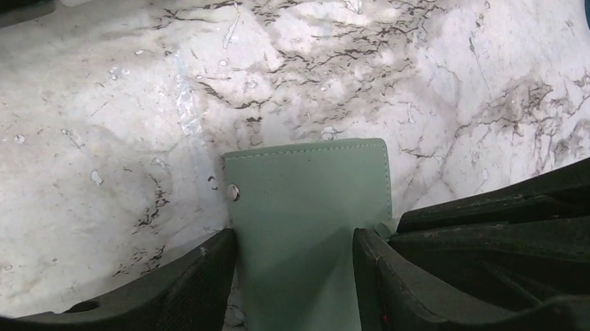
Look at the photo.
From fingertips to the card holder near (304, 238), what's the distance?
7 millimeters
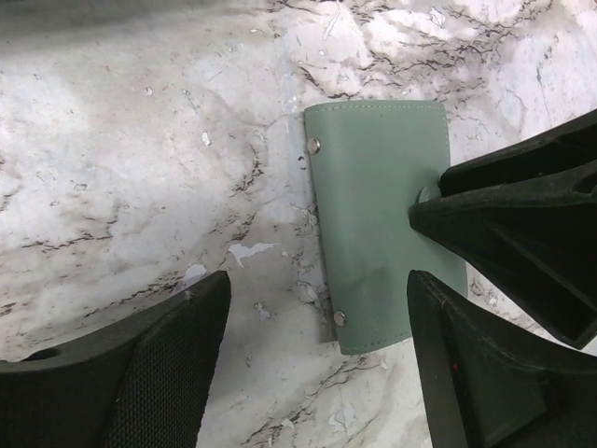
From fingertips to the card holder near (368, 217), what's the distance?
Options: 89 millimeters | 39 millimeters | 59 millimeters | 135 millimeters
39 millimeters
